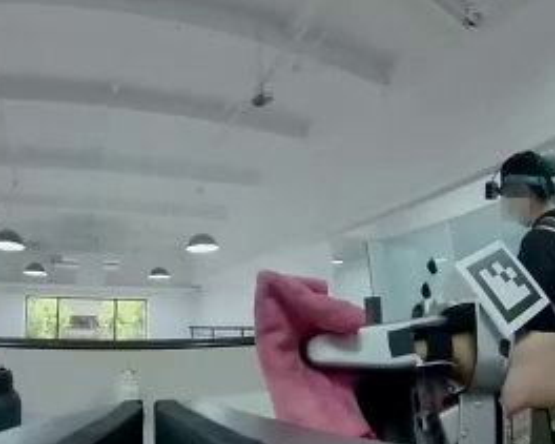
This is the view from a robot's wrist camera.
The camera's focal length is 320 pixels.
1. does the camera sit more than 11 feet from point (x=360, y=102)
Yes or no?
yes
2. I want to know how far point (x=398, y=78) is from the camera. (Unit: feet)
12.0 feet
3. Depth order question: does point (x=371, y=249) come after point (x=112, y=184) going away from the camera? Yes or no?
yes
4. I'd like the distance from the camera to point (x=379, y=243). (Unit: feet)
19.3 feet
5. 30 feet — is point (x=36, y=224) closer than that to the camera? Yes or no?
yes
